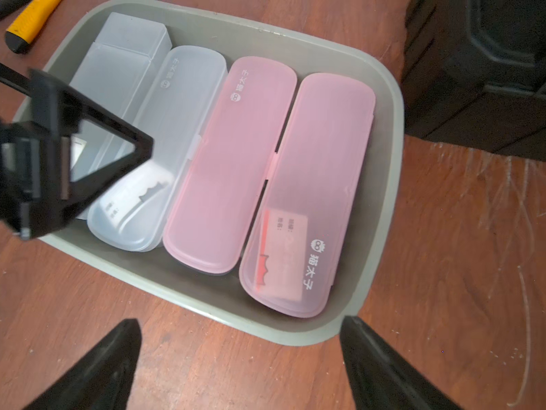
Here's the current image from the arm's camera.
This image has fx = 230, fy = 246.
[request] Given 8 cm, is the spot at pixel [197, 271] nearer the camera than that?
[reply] No
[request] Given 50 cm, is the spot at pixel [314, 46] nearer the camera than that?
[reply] Yes
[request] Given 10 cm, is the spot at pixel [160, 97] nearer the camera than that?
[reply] No
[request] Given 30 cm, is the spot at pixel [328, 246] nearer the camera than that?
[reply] Yes
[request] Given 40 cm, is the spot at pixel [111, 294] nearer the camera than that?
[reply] Yes
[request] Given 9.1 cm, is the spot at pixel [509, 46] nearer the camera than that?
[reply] No
